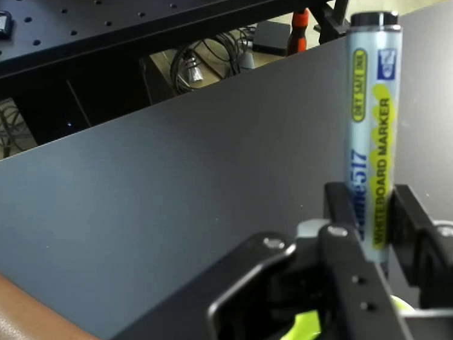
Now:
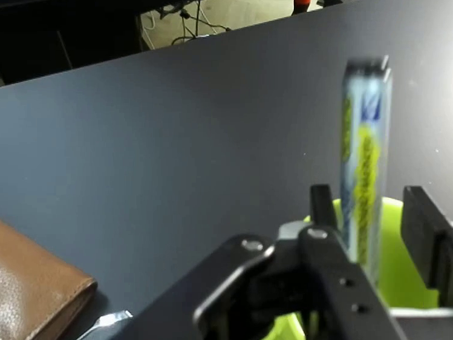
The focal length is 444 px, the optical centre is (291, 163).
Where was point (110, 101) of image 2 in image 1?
[119, 162]
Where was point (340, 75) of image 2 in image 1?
[336, 118]
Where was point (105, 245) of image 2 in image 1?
[123, 310]
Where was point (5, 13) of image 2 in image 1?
[16, 79]
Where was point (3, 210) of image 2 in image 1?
[29, 280]
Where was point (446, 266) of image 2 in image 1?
on the gripper
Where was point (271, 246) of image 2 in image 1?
on the gripper
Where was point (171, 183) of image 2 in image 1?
[179, 244]
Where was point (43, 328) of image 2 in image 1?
out of view
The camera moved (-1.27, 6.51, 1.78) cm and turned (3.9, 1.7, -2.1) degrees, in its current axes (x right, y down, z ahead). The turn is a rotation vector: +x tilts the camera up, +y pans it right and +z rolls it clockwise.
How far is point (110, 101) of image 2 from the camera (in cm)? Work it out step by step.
Same point in image 1: (119, 162)
Lens distortion: small
Corrected for the turn = (119, 162) rotated by (-3.9, -1.7, 2.1) degrees = (103, 186)
Disparity in y = 186 - 101 = 85 px
Pixels from centre = 186 - 163 = 23 px
Depth = (focal length × move down - pixels from centre × move ahead) / disparity = (444 × 6.51 - 23 × 1.78) / 85 = (2890.44 - 40.94) / 85 = 2849.5 / 85 = 33.5 cm
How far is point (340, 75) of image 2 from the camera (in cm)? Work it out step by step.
Same point in image 1: (336, 118)
Lens distortion: small
Corrected for the turn = (336, 118) rotated by (-3.9, -1.7, 2.1) degrees = (324, 150)
Disparity in y = 150 - 75 = 75 px
Pixels from centre = 150 - 163 = -13 px
Depth = (focal length × move down - pixels from centre × move ahead) / disparity = (444 × 6.51 - (-13) × 1.78) / 75 = (2890.44 - (-23.14)) / 75 = 2913.58 / 75 = 38.8 cm
